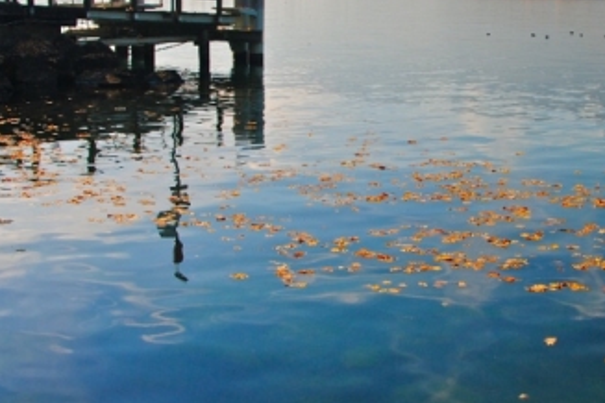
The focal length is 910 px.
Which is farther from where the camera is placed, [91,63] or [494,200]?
[91,63]

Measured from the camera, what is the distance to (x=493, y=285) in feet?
45.8

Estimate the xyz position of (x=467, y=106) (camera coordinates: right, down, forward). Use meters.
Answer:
(6.65, -3.85, 36.39)

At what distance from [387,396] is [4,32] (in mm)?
32594

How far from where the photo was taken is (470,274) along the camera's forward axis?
14530 millimetres

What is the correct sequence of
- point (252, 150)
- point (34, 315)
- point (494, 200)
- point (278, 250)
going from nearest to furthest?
point (34, 315) < point (278, 250) < point (494, 200) < point (252, 150)

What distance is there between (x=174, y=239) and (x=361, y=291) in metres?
4.48

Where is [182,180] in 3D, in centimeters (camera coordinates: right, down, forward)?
(-283, -52, 2232)

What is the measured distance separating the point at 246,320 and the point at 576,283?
511 centimetres

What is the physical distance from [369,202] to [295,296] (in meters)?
6.05

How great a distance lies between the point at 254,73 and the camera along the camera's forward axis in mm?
48428

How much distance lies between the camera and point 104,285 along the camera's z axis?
14545 mm

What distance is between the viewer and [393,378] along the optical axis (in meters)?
11.0

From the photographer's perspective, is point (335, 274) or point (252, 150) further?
point (252, 150)

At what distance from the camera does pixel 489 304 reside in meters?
13.2

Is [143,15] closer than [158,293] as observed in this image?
No

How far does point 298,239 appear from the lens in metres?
16.9

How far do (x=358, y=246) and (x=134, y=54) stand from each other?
33.3m

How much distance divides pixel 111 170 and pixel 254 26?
85.8 ft

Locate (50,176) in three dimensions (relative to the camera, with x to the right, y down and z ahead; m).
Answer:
(-5.95, -0.62, 22.78)

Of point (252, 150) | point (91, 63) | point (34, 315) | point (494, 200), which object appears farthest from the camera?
point (91, 63)

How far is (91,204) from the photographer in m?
19.9

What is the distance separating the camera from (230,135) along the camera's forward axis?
2946 centimetres
